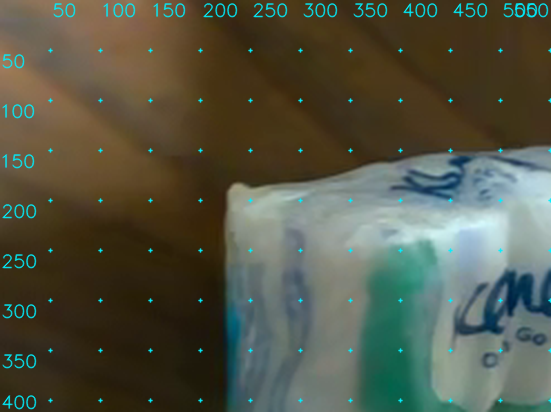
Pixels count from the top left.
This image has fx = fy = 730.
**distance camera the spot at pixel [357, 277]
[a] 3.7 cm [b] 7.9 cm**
[b] 7.9 cm

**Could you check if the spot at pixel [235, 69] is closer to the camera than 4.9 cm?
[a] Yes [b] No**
[b] No

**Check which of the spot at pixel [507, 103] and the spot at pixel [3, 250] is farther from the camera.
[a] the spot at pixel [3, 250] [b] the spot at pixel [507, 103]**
[b] the spot at pixel [507, 103]

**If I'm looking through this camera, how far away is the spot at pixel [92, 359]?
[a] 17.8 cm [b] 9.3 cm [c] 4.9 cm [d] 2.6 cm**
[b] 9.3 cm

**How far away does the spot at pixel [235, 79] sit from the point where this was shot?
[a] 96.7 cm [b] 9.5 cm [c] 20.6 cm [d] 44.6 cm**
[b] 9.5 cm

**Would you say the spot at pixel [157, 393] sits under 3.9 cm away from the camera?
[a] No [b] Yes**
[a] No

